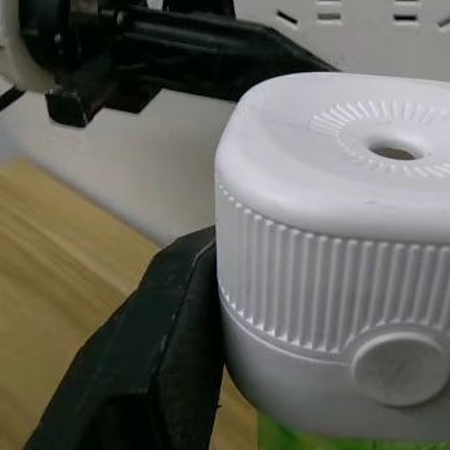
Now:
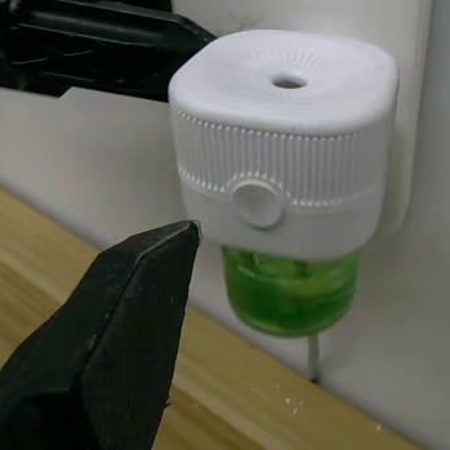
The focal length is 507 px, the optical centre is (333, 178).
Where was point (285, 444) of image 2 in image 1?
hidden
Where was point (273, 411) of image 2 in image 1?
hidden
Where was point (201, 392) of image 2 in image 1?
hidden
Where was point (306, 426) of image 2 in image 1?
hidden
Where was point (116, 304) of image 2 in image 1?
on the gripper
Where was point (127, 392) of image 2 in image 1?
on the gripper
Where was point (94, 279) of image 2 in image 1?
on the gripper
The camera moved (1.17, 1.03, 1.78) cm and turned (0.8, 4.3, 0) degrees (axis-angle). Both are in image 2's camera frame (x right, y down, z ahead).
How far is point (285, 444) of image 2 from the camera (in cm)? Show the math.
Match in image 1: hidden, so can't triangulate
Estimated depth ≈ 32.9 cm
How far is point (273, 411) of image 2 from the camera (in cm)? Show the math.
Match in image 1: hidden, so can't triangulate
Estimated depth ≈ 34.7 cm
